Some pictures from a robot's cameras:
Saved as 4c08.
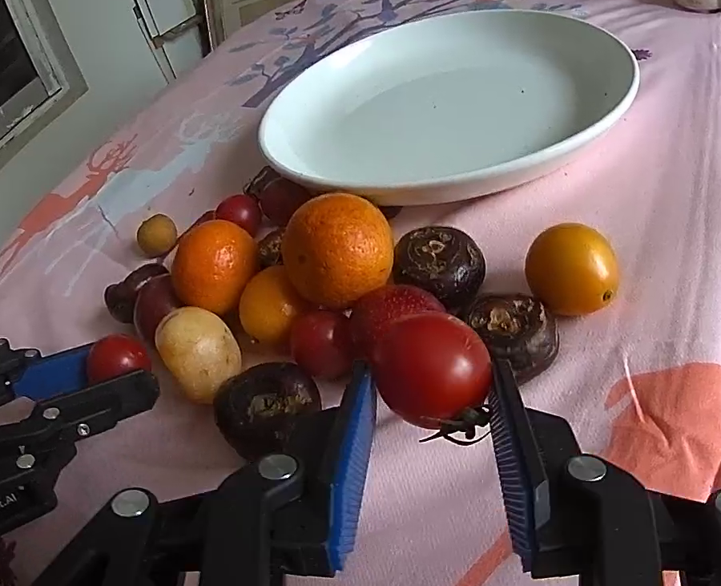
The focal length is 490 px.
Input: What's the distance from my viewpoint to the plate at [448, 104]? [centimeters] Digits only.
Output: 32.9
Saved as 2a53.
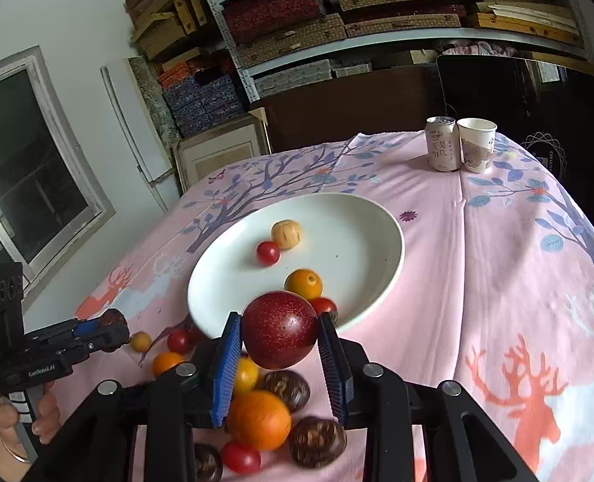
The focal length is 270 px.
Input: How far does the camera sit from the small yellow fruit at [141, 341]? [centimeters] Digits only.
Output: 27.7
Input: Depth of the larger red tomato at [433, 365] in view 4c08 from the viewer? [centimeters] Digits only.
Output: 11.3
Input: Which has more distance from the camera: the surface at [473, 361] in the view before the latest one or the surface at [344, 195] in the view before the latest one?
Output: surface at [344, 195] in the view before the latest one
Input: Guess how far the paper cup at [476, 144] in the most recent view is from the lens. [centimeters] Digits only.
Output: 34.8
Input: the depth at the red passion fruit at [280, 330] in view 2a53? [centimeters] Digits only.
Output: 10.8
